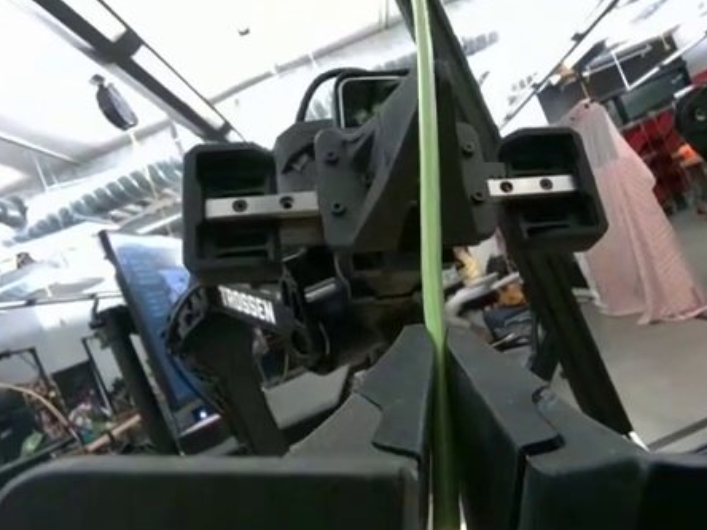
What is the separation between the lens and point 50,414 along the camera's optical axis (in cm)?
418.7

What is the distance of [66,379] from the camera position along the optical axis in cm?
504.0

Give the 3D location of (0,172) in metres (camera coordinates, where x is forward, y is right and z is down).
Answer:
(4.213, -2.731, -0.720)

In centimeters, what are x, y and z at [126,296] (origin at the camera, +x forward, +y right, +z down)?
(115.5, -48.7, 6.9)

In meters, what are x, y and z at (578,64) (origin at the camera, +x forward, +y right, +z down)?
(5.060, 2.301, -2.049)

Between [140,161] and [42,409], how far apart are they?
2.103 metres

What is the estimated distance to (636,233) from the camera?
3.620m

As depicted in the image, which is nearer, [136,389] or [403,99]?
[403,99]

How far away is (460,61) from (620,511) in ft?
1.886

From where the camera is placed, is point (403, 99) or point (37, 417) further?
point (37, 417)

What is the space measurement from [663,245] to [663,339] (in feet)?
2.317

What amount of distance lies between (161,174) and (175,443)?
12.284 ft

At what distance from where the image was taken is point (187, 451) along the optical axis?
1254 millimetres

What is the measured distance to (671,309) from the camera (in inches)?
140.07

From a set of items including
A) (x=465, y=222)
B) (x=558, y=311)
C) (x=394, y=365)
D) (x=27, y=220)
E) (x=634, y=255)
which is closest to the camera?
(x=394, y=365)

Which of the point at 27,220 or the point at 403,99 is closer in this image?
the point at 403,99

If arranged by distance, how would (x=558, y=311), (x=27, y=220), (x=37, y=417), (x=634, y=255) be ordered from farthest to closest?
(x=27, y=220)
(x=37, y=417)
(x=634, y=255)
(x=558, y=311)

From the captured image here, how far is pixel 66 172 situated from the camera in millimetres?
4523

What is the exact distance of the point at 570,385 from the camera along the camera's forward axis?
21.23 inches

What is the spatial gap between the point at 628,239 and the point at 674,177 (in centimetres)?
218.6

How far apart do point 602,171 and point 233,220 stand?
4153 mm

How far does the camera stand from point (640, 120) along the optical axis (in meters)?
5.111

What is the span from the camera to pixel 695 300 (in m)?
3.464
